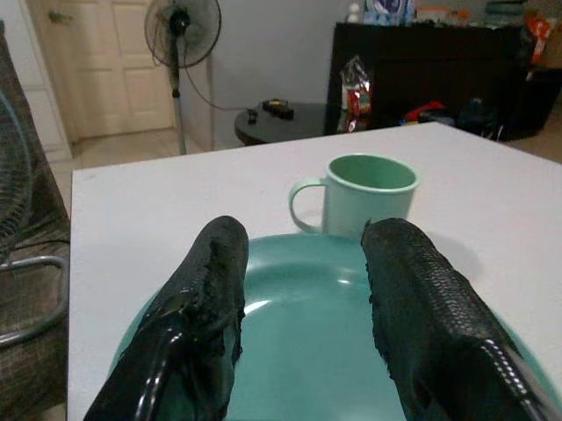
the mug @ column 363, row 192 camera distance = 283 millimeters
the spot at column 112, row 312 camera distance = 271 millimeters
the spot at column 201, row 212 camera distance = 398 millimeters
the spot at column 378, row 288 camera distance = 81 millimeters
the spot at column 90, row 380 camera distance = 225 millimeters
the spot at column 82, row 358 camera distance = 238 millimeters
